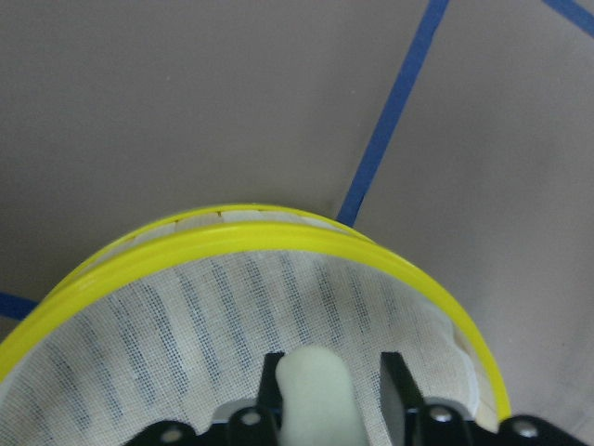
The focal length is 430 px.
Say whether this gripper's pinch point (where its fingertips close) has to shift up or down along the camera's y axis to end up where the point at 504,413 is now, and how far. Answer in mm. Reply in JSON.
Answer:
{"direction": "down", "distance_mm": 35}

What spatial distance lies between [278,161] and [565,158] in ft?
0.56

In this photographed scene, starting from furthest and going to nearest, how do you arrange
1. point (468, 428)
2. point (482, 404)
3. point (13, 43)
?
1. point (482, 404)
2. point (13, 43)
3. point (468, 428)

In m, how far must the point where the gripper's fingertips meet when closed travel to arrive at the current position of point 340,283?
0.04

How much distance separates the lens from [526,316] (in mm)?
259

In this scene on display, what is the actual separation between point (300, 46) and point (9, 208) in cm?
14.5

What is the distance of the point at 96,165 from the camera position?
0.19 m

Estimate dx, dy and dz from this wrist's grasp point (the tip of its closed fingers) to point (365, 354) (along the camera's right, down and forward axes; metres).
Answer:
(0.018, 0.003, 0.038)

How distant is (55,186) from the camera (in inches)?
7.20

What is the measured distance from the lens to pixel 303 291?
18.8 centimetres

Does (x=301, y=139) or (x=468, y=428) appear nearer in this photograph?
(x=468, y=428)

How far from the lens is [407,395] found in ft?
0.41

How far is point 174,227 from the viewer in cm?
17.2

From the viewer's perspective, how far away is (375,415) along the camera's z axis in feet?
0.66

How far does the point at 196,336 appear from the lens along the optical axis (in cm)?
18.0

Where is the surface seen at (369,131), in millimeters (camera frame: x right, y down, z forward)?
(34, -45, 215)

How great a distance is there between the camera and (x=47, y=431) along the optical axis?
165 mm

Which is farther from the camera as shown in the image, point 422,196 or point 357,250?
point 422,196

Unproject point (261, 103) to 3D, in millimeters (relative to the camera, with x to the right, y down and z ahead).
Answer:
(-19, -55, 200)

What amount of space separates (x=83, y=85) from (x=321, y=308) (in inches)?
5.48

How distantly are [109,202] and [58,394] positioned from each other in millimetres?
80

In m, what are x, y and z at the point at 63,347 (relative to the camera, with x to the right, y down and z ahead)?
(-0.091, 0.048, 0.165)

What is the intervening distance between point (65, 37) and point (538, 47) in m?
0.23

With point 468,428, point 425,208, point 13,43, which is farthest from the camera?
point 425,208

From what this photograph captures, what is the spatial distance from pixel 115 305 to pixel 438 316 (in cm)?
13.7

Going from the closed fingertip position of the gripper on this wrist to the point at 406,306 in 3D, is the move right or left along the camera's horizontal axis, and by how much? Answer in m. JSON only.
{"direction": "right", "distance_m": 0.035}

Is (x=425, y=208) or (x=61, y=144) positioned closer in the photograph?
(x=61, y=144)
